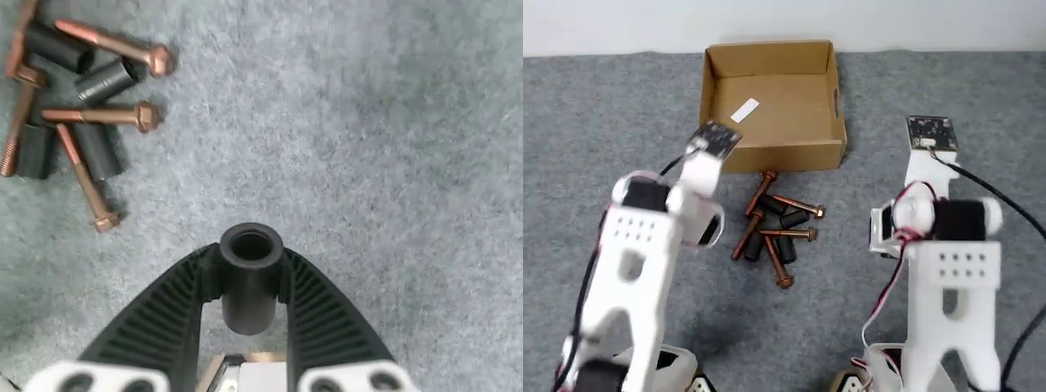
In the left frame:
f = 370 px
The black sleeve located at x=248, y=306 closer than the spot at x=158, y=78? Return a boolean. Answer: True
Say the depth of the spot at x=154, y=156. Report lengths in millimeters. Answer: Approximately 248 mm
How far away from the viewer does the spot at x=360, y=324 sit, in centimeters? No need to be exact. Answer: Approximately 9 cm
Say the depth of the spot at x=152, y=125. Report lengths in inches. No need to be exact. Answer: Approximately 9 in
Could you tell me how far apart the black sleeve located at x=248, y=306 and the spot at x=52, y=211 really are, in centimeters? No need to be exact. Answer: Approximately 20 cm
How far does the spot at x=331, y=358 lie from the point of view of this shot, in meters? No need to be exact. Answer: Approximately 0.08 m
